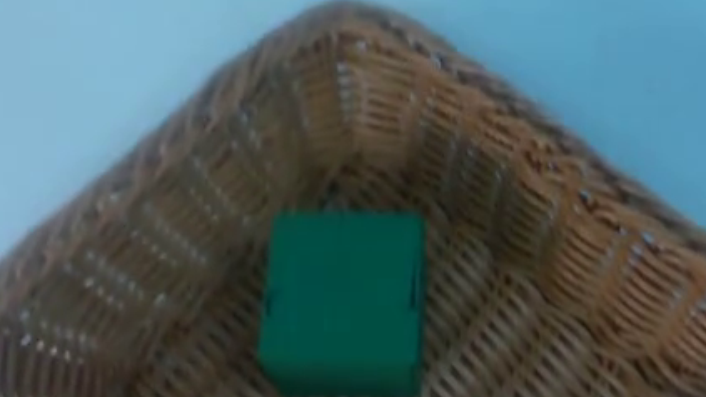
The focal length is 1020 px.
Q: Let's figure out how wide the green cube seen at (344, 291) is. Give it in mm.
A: 48 millimeters
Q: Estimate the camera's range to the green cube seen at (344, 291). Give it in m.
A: 0.318 meters
